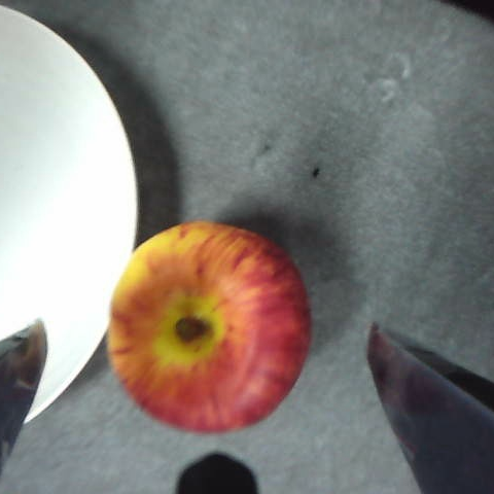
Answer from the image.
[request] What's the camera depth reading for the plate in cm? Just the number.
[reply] 22.6
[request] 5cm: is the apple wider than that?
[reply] yes
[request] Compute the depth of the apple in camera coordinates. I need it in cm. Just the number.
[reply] 14.4
